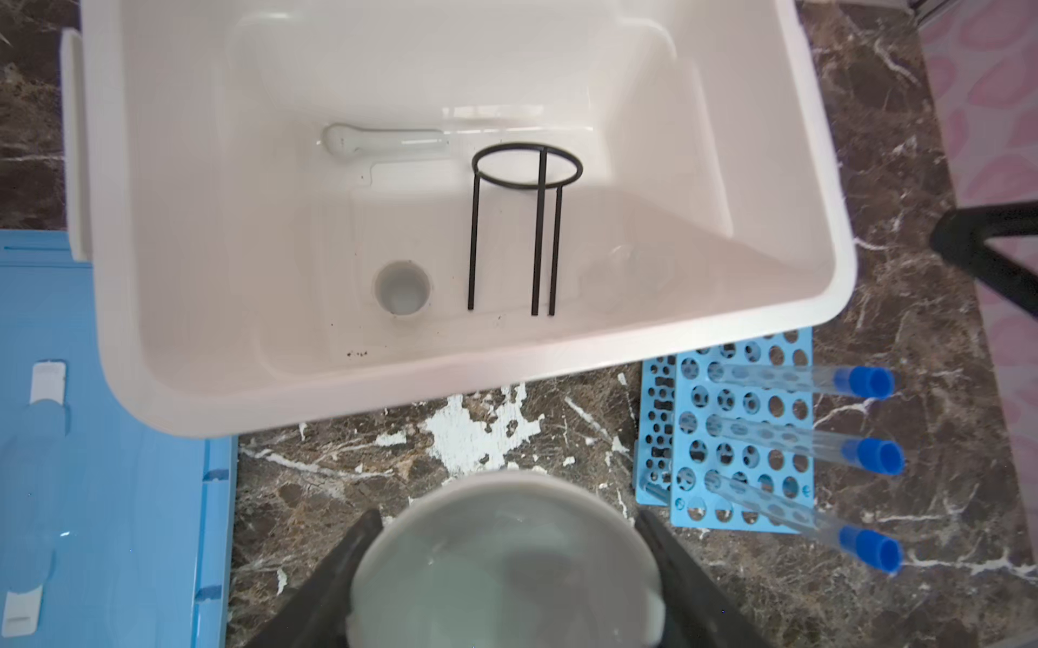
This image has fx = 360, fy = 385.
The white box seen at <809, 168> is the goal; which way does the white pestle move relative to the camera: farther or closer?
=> closer
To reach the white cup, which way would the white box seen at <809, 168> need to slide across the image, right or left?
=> left
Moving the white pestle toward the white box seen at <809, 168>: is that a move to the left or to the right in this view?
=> right
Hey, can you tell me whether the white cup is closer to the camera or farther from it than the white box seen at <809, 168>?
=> farther
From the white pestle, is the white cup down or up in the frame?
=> down
